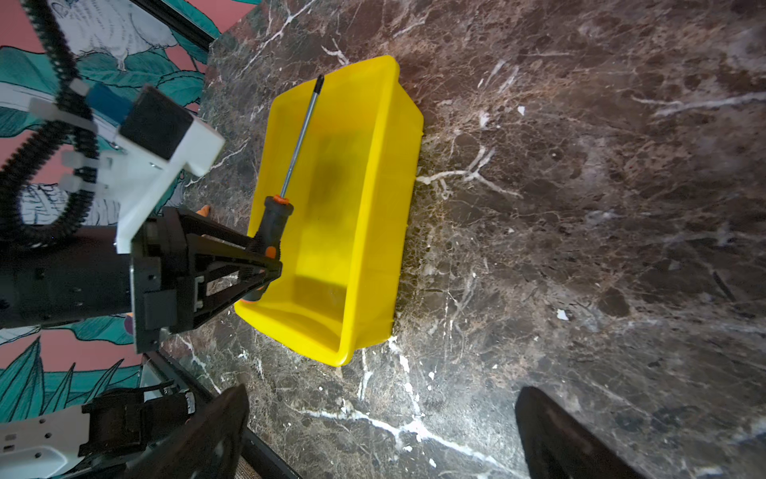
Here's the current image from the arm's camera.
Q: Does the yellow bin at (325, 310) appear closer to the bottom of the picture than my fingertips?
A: No.
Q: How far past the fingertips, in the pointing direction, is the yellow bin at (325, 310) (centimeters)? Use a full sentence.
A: Depth-wise, along the approach, the yellow bin at (325, 310) lies in front of the fingers by 18.6 cm.
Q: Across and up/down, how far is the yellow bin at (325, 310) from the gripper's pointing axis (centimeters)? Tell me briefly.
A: It's 6.0 cm to the left and 11.5 cm down.
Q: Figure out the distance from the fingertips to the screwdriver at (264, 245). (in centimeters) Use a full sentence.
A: The screwdriver at (264, 245) is located 17.4 cm from the end effector's fingertips.
